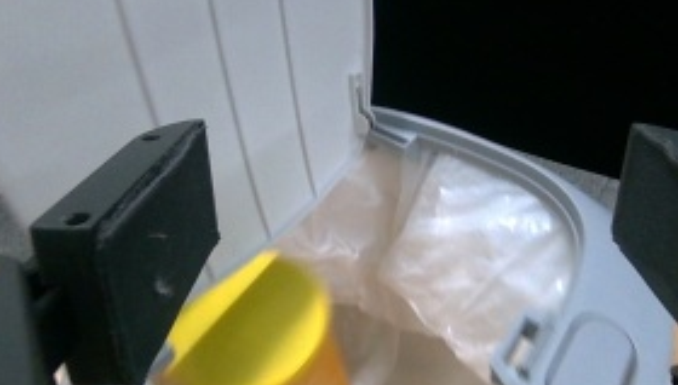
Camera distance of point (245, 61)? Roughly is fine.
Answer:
The distance between the lens and point (245, 61) is 20 centimetres.
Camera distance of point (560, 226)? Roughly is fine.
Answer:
The distance between the lens and point (560, 226) is 22 centimetres.
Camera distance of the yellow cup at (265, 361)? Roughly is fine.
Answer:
The distance between the lens and the yellow cup at (265, 361) is 22 centimetres.
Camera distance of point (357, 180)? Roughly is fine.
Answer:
The distance between the lens and point (357, 180) is 29 centimetres.
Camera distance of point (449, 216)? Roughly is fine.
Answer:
The distance between the lens and point (449, 216) is 27 centimetres.
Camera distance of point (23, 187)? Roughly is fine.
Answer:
The distance between the lens and point (23, 187) is 15 centimetres.
